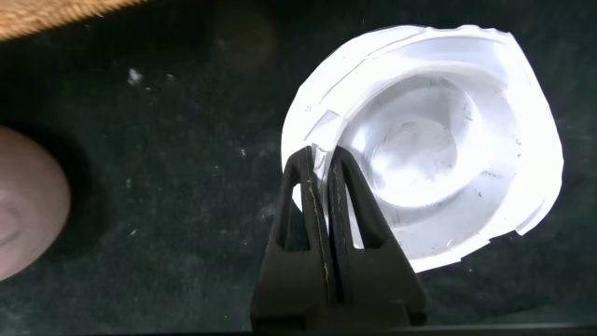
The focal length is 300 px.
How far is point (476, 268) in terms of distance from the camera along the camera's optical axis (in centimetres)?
17.8

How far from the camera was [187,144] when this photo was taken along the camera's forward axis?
0.141 meters

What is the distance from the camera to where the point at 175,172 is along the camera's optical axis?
0.145 meters

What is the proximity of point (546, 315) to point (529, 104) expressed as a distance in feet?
0.524

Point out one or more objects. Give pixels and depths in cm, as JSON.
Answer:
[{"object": "pale mauve ball", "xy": [23, 219], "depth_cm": 11.5}]

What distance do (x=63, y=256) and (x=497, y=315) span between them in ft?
0.851

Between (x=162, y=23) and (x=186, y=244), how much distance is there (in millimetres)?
106

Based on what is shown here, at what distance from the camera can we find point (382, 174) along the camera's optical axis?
13.7 cm

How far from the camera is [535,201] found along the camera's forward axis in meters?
0.125

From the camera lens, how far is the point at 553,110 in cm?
14.6

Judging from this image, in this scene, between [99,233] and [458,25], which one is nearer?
[458,25]

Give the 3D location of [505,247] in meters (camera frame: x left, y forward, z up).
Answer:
(-0.124, 0.174, -0.047)

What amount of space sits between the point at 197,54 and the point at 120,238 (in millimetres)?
102

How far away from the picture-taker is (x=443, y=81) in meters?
0.119

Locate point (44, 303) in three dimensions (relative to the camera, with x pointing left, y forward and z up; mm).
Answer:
(138, 166, -76)

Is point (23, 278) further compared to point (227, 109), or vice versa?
point (23, 278)

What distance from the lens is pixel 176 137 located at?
0.458ft
